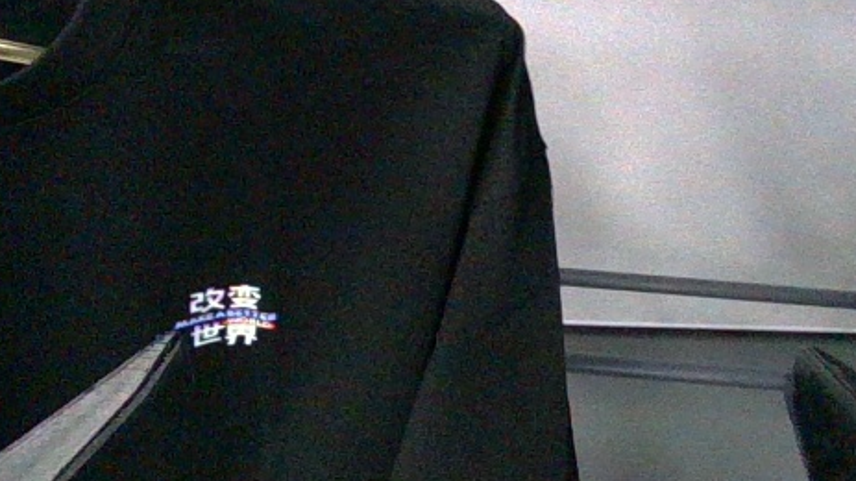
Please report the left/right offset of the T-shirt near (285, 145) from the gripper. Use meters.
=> left: 0.062 meters
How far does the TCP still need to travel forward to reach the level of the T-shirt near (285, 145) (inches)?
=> 7.7 inches
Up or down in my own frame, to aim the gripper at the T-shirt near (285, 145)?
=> down
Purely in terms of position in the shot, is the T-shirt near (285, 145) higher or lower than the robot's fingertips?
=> higher
